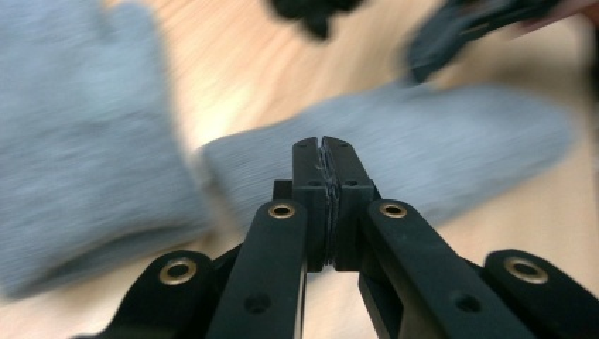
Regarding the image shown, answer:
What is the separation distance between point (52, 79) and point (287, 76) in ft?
0.440

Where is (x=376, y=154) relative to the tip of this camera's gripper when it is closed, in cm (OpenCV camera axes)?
(3.5, -1.1, 7.0)

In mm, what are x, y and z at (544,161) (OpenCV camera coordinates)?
(165, -5, 205)

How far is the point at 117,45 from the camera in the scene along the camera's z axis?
6.88 inches

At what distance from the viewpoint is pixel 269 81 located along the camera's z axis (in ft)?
0.704

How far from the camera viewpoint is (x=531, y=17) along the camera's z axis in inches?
5.81

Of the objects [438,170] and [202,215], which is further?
[438,170]

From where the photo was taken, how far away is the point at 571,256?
0.595ft

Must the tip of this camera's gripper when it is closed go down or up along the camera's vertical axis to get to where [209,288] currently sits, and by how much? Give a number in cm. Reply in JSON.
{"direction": "down", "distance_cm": 2.1}

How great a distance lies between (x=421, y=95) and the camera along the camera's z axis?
0.693ft

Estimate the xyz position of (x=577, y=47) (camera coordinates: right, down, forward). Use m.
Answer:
(0.273, -0.121, 0.301)

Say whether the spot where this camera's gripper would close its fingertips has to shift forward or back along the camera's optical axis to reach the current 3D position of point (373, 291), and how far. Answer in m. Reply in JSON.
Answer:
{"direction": "back", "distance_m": 0.039}

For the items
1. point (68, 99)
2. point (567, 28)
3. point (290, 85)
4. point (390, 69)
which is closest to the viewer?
point (68, 99)

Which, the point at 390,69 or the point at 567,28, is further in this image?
the point at 567,28

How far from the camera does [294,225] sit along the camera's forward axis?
69mm

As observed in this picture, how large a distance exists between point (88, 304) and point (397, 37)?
11.03 inches

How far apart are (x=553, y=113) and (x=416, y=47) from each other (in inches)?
4.96

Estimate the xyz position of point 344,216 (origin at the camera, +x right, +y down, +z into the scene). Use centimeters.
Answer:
(1.2, 1.2, 8.0)

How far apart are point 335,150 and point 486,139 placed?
0.143 m

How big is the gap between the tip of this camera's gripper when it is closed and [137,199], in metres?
0.074

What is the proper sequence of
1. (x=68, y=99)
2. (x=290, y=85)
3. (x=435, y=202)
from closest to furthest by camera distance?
(x=68, y=99) → (x=435, y=202) → (x=290, y=85)

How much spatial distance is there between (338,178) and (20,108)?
147 millimetres

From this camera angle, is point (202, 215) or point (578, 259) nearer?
point (202, 215)

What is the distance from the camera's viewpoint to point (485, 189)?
188 millimetres

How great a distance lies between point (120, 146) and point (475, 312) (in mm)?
138

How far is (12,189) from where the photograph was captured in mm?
114

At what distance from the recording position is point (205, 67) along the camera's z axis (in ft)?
0.695
